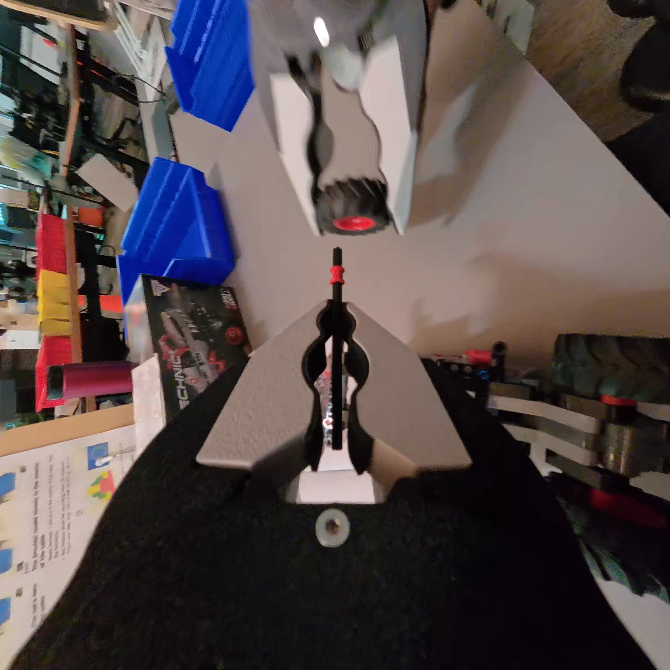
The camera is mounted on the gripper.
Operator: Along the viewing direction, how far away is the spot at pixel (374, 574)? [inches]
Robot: Roughly 1.8 inches
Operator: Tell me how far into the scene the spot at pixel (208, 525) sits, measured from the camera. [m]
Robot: Roughly 0.050 meters
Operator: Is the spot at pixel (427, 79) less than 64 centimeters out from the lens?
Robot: Yes
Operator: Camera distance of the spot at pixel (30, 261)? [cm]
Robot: Roughly 183.2 centimeters
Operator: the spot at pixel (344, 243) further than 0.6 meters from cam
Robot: No
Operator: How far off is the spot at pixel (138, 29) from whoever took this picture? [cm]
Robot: Roughly 100.6 centimeters
